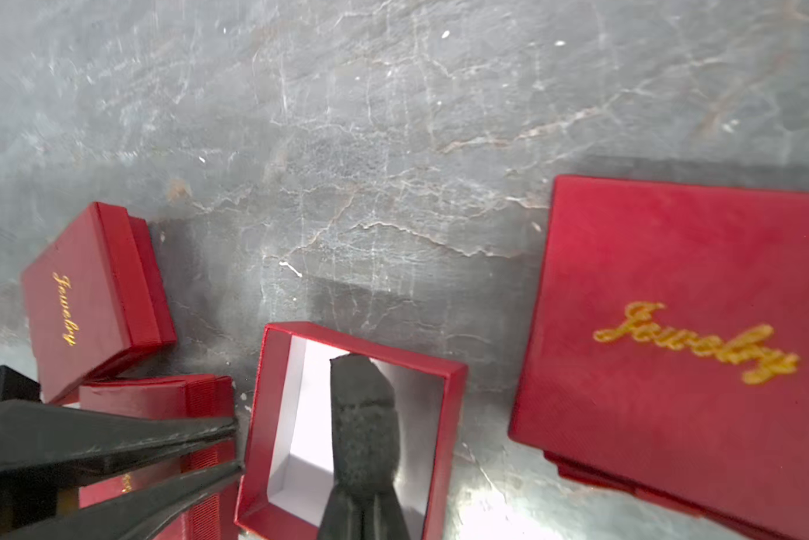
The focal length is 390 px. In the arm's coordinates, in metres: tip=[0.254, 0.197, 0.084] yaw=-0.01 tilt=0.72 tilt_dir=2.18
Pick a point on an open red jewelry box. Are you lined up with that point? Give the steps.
Open red jewelry box: pixel (264, 412)
Going straight down, the gripper lands at: (428, 441)
Error right in the picture ≈ -0.073 m
Error up in the picture ≈ 0.002 m
Picture right, in the arm's axes = (cos(yaw), sin(yaw)) = (cos(-0.01), sin(-0.01)) = (1.000, -0.010)
Picture up, in the arm's axes = (-sin(yaw), cos(yaw)) = (0.010, 1.000)
Move = error right * picture right + error up * picture up = -0.073 * (1.000, -0.010) + 0.002 * (0.010, 1.000) = (-0.073, 0.003) m
New position = tip + move = (0.254, 0.197) + (-0.073, 0.003) = (0.181, 0.200) m
Distance to move = sqrt((-0.073)^2 + 0.003^2) = 0.073 m
Lined up (within 0.02 m)? 0.073 >= 0.02, so no
